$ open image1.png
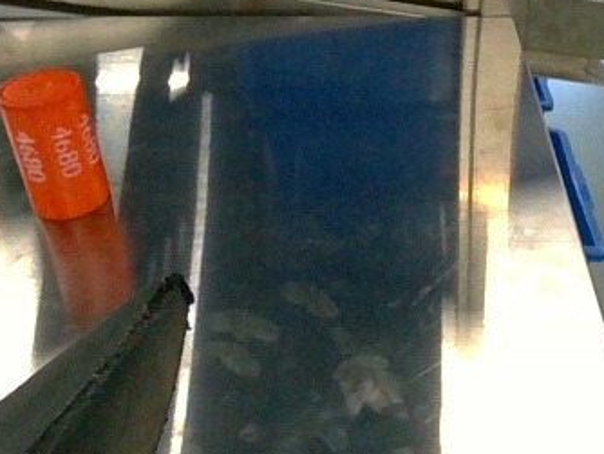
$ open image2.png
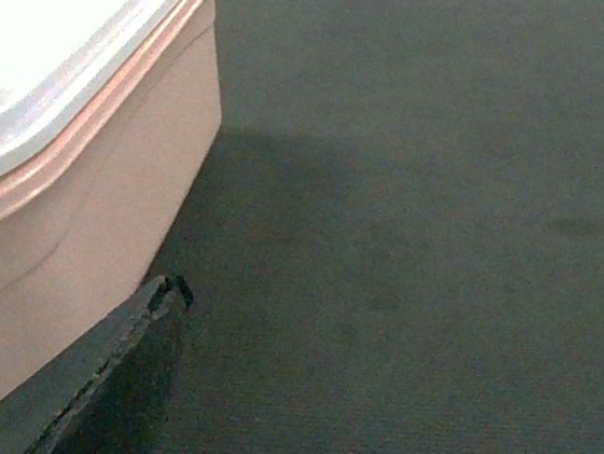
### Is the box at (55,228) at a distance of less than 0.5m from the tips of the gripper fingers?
yes

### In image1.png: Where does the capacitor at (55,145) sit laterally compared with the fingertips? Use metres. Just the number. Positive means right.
-0.220

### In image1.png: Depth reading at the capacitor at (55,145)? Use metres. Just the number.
0.421

